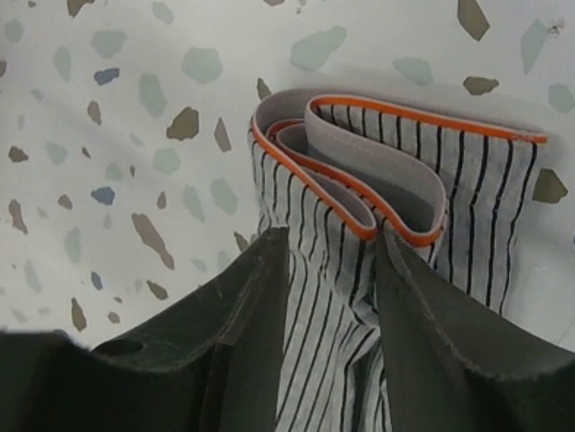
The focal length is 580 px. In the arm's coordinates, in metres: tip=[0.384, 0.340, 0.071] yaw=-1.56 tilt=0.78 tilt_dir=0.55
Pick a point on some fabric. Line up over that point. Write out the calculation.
Fabric: at (350, 167)
Spot straight below the gripper: (341, 230)
Offset right in the image ≈ -0.009 m
Offset up in the image ≈ 0.011 m
Image right, in the arm's axes = (cos(yaw), sin(yaw)) = (cos(-1.56), sin(-1.56)) = (0.011, -1.000)
Image up, in the arm's axes = (-sin(yaw), cos(yaw)) = (1.000, 0.011)
Move = offset right × image right + offset up × image up = -0.009 × (0.011, -1.000) + 0.011 × (1.000, 0.011) = (0.011, 0.009) m
New position = tip + move = (0.384, 0.340) + (0.011, 0.009) = (0.395, 0.349) m
Length of the move = √(0.011² + 0.009²) = 0.014 m
Lined up to begin with (within 0.02 m)? 0.014 < 0.02, so yes
